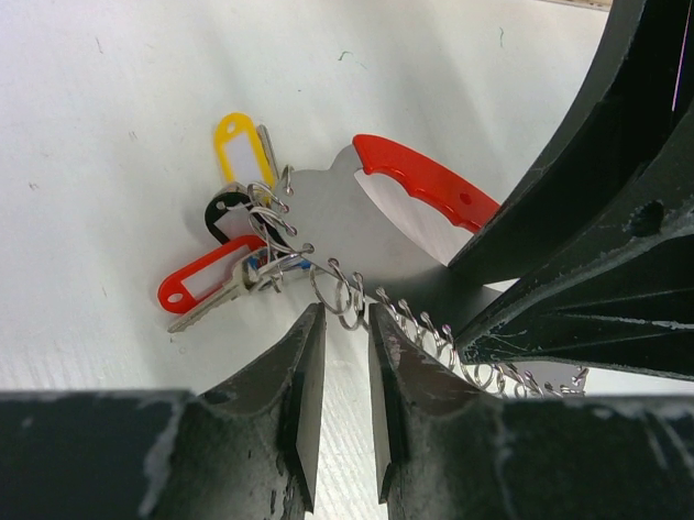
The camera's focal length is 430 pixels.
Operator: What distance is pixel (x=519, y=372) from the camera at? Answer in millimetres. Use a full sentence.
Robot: The depth of pixel (x=519, y=372) is 167mm.
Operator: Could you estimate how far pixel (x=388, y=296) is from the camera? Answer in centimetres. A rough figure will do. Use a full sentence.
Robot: The camera sees pixel (x=388, y=296) at a depth of 16cm.
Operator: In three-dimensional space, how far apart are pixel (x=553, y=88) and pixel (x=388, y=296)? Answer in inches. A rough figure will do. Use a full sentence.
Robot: The Euclidean distance from pixel (x=553, y=88) to pixel (x=388, y=296) measures 10in.
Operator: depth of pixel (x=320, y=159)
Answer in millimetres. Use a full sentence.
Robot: The camera is separated from pixel (x=320, y=159) by 222mm.
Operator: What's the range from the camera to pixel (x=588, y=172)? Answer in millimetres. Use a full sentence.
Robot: From where the picture was taken, pixel (x=588, y=172) is about 141mm away.
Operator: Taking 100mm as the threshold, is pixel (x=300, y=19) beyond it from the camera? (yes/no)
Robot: Yes
